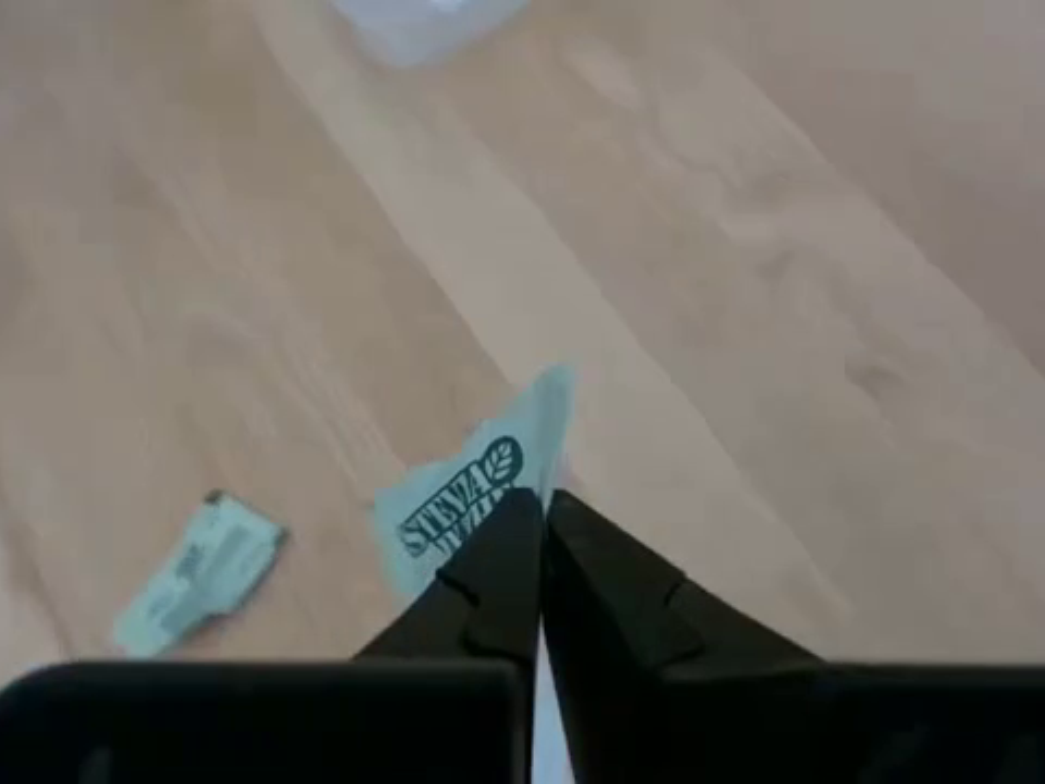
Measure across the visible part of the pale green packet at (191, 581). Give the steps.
True size ≈ 3.0 cm
Endpoints: (167, 563), (232, 611)
Size in the image = sqrt((232 - 167)^2 + (611 - 563)^2) = 81 px
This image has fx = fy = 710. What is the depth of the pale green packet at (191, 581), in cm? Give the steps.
Distance from the camera = focal length * true size / size in the image = 710 * 3.0 / 81 = 26.3 cm
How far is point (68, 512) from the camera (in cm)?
26.6
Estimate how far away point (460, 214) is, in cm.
26.8
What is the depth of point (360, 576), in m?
0.24
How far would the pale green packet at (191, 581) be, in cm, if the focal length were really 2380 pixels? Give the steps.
Distance from the camera = focal length * true size / size in the image = 2380 * 3.0 / 81 = 88.1 cm
